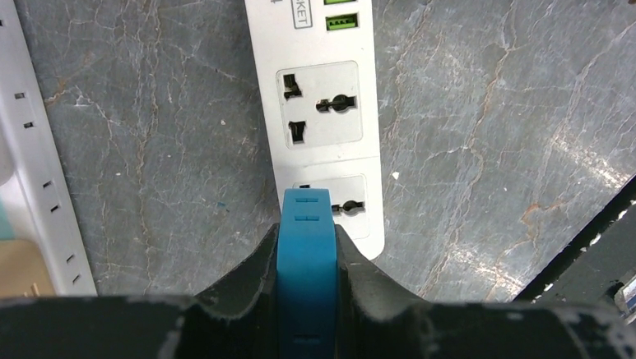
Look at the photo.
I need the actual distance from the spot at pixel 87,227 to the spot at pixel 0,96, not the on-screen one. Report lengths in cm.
about 8.1 centimeters
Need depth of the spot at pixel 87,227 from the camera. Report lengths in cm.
about 19.5 centimeters
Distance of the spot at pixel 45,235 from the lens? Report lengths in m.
about 0.166 meters
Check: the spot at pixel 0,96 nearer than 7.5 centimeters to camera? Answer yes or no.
no
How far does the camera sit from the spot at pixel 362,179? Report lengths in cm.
about 16.5 centimeters
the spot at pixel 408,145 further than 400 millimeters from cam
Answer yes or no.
no
